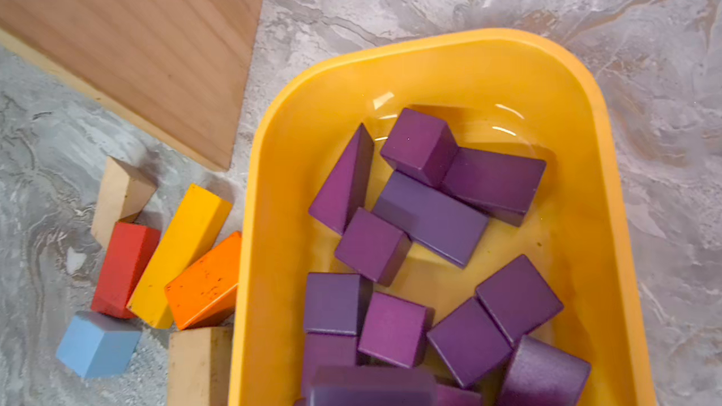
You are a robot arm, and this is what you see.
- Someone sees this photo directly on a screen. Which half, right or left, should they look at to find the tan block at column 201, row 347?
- Left
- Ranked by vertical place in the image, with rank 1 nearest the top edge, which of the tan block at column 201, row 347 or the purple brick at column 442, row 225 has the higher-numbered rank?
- The tan block
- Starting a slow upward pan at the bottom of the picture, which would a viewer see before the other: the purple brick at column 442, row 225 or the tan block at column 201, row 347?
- The tan block
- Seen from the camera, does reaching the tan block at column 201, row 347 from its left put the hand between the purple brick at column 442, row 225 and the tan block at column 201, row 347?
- No
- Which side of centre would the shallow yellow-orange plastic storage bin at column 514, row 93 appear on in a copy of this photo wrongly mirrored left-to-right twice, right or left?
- Right
